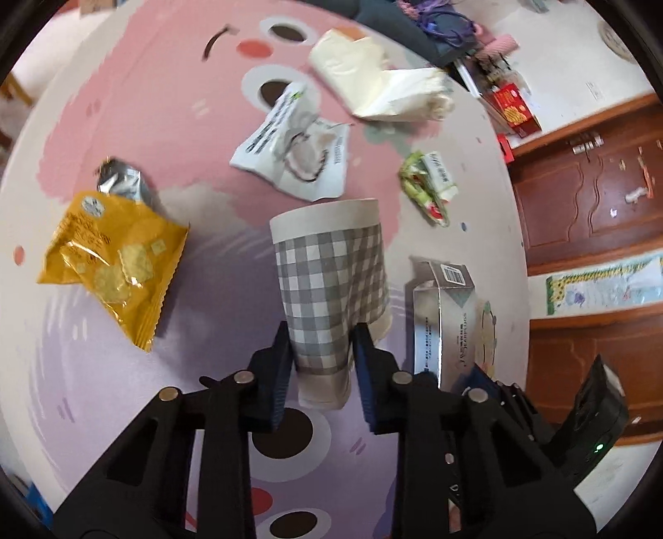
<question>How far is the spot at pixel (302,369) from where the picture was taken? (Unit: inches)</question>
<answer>4.0 in</answer>
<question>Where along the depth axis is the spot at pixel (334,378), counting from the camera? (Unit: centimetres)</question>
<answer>10.1 cm</answer>
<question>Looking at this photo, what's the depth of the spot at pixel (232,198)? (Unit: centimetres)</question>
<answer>15.1 cm</answer>
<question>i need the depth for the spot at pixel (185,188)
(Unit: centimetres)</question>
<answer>13.8 cm</answer>
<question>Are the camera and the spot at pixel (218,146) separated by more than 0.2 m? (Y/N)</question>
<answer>N</answer>
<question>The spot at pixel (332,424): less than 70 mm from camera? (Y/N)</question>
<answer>N</answer>
